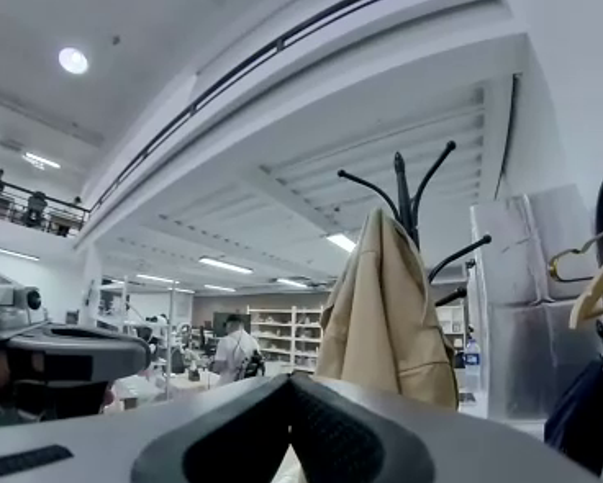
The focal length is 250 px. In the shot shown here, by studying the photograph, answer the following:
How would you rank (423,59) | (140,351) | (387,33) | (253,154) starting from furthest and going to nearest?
(253,154) → (387,33) → (423,59) → (140,351)

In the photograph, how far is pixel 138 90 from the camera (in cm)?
343.8

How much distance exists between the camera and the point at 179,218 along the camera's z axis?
333.7cm

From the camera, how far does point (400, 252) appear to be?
0.35 meters

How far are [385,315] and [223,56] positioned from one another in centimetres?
396.7

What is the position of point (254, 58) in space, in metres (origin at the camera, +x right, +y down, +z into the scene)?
(-0.443, -1.793, 2.085)

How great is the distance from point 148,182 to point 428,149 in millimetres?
2656

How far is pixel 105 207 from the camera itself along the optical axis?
301.6 cm

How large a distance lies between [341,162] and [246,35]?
2.47 m

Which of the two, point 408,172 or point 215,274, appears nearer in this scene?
point 408,172

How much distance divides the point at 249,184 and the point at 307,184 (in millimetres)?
654

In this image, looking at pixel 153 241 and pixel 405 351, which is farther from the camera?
pixel 153 241

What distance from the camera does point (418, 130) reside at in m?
1.65

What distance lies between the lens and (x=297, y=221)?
3.33 m

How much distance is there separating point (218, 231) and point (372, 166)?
2.63m

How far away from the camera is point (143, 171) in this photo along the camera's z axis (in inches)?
86.53

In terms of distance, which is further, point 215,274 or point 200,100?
point 215,274

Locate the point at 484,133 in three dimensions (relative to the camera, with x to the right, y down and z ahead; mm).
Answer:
(1372, -821, 1550)

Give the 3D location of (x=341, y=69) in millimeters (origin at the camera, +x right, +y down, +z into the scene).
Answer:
(207, -878, 1118)

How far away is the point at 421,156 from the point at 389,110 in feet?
3.05

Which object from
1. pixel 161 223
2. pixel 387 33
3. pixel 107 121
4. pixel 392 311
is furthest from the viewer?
pixel 107 121

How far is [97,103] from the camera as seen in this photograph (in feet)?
11.48

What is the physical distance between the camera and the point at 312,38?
1.16 meters
